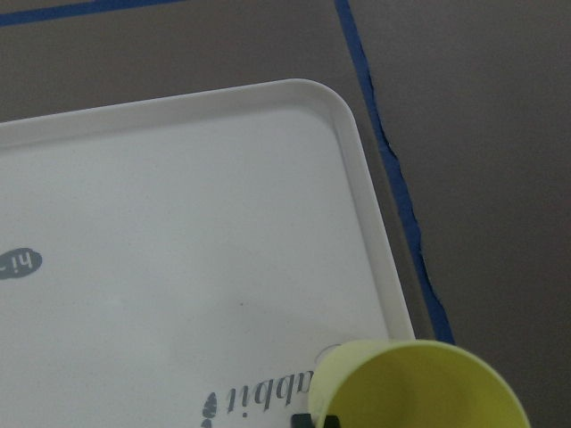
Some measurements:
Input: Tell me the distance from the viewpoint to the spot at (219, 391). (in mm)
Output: Roughly 221mm from the viewpoint.
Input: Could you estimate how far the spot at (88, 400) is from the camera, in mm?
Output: Around 216mm.
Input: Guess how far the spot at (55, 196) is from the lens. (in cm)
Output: Depth: 24.2cm.
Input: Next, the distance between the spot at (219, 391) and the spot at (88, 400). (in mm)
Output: My estimate is 68mm.
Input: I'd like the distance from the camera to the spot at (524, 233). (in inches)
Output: Approximately 10.1in.
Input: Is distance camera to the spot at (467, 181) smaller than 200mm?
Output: No.
